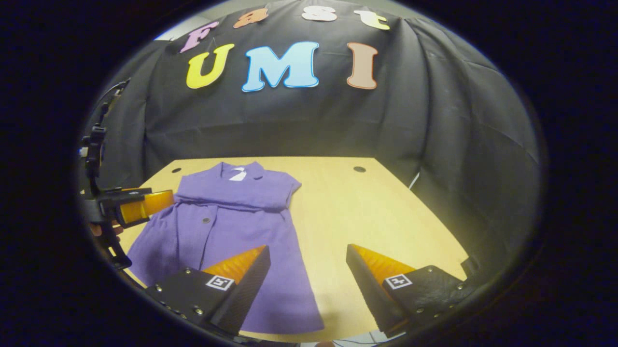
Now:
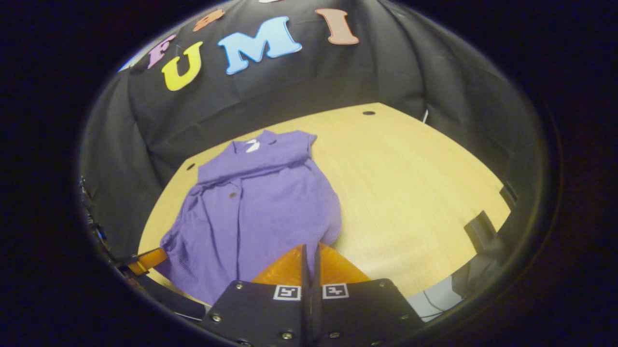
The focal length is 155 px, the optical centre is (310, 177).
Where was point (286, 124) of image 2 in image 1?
[278, 160]
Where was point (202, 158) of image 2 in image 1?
[189, 167]
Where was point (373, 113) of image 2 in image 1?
[364, 169]
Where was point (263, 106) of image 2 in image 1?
[263, 135]
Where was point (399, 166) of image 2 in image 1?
[366, 233]
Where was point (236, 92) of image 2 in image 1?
[244, 112]
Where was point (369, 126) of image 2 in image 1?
[355, 183]
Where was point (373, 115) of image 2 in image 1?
[363, 172]
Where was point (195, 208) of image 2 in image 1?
[168, 218]
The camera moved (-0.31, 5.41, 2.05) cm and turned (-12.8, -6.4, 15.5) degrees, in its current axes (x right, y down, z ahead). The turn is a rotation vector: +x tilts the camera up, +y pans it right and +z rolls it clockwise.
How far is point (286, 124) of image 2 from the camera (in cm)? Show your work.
Match in image 1: (278, 160)
Lens distortion: too large to triangulate
Depth by eye ≈ 62.1 cm
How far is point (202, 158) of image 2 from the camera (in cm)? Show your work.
Match in image 1: (189, 167)
Lens distortion: too large to triangulate
Depth by eye ≈ 62.0 cm
